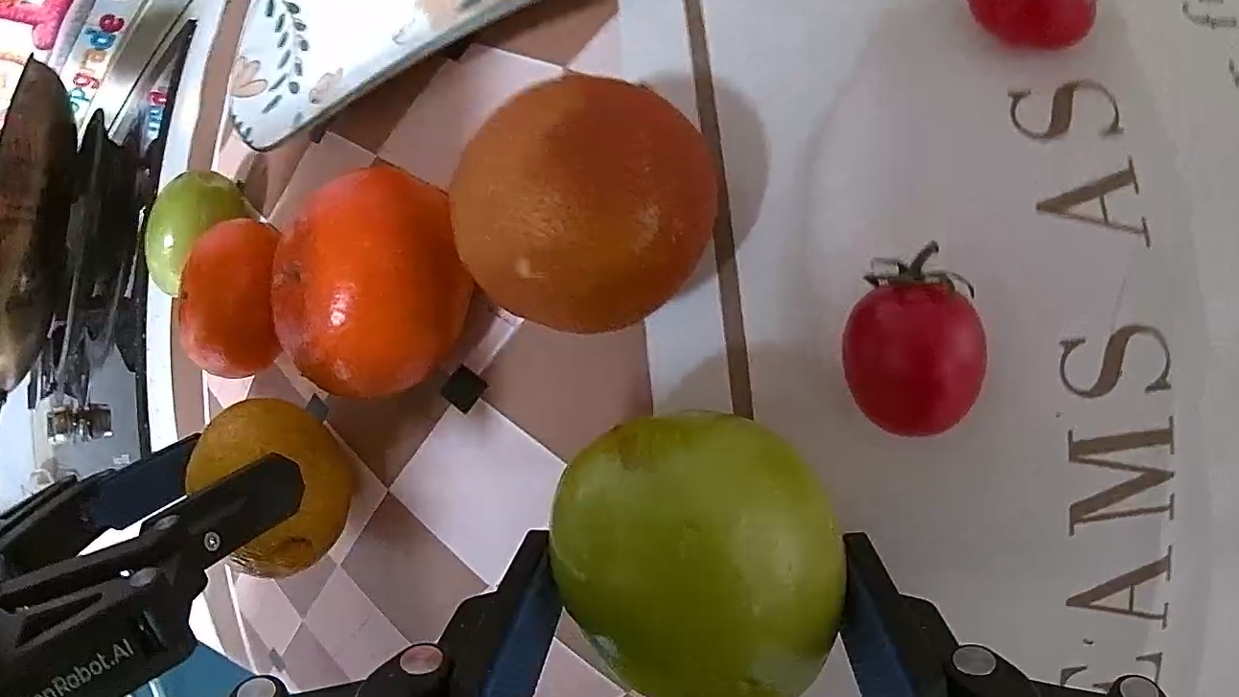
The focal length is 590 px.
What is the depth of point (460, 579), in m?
0.171
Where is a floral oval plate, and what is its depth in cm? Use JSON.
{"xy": [350, 7], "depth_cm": 18.3}
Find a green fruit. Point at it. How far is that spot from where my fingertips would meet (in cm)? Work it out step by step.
Where the fingertips would meet: at (699, 555), depth: about 12.9 cm
Green fruit: at (696, 544), depth: about 8.6 cm
Forward = object depth - fingertip depth = 8.6 - 12.9 = -4.3 cm
Right of the fingertips: about -0.1 cm
Down from the fingertips: about -1.4 cm
Straight-line distance = sqrt(forward^2 + right^2 + down^2) = sqrt((-4.3)^2 + (-0.1)^2 + (-1.4)^2) = 4.5 cm
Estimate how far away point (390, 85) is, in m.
0.180
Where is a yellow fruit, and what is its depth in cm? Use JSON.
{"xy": [248, 430], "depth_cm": 14.5}
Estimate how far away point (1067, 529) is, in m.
0.112
